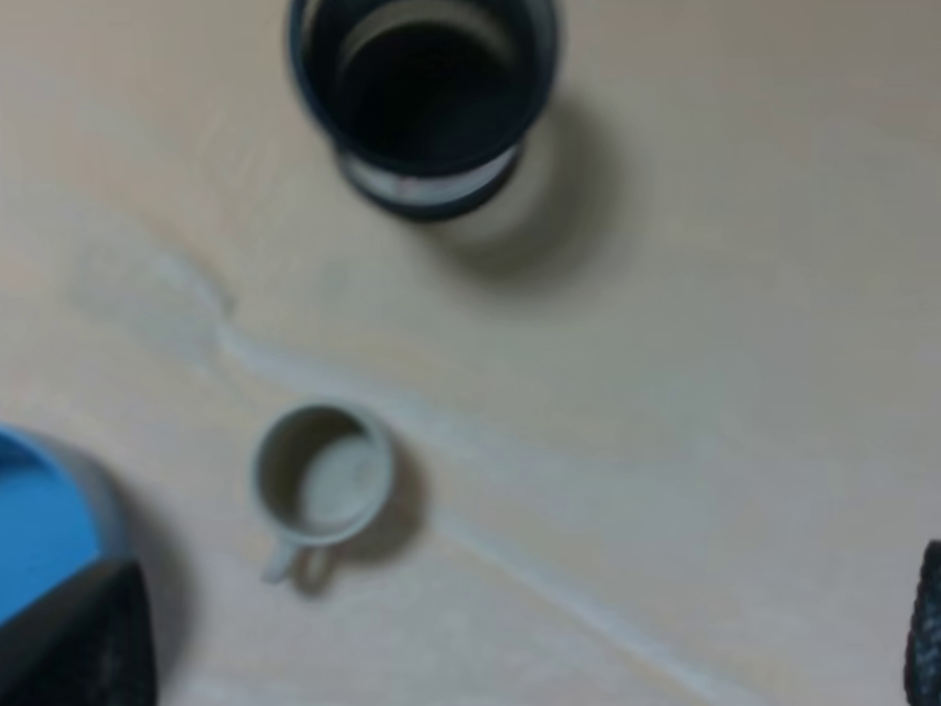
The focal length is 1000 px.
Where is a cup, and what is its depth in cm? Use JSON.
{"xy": [325, 468], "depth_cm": 41.7}
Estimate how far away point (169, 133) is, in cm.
41.7
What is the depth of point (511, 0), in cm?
36.6
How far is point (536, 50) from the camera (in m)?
0.363
